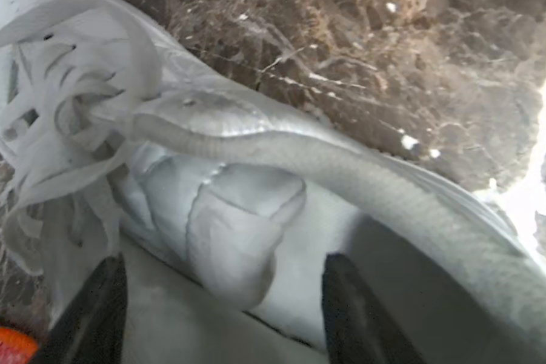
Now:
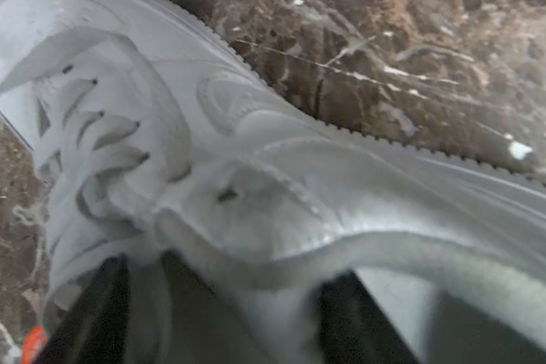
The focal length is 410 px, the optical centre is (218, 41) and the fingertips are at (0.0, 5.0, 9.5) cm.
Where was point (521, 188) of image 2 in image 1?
[409, 165]
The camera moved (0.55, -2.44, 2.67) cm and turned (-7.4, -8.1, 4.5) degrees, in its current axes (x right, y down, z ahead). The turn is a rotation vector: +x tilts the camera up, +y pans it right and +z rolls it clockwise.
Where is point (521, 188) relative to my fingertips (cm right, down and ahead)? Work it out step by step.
In image 1: (409, 165)
Lens distortion: small
Without the rotation = (409, 165) rotated by (7.4, 8.1, -4.5) degrees = (486, 98)
Shift in y = 98 − 188 = -90 px
Pixels from centre = 98 − 41 = 57 px
Depth = (focal length × move down − pixels from centre × move ahead) ÷ shift = (410 × (-2.44) − 57 × 2.67) ÷ (-90) = (-1000.4 − 152.19) ÷ (-90) = -1152.59 ÷ (-90) = 12.8 cm
Right of the camera ≈ 9.5 cm
Down from the camera ≈ 4.3 cm
From the fingertips = (right, down, depth) − fingertips = (9.5, 4.3, 12.8) − (0.0, 5.0, 9.5) = (9.5, -0.7, 3.3) cm
Is that point where the fingertips would close? no
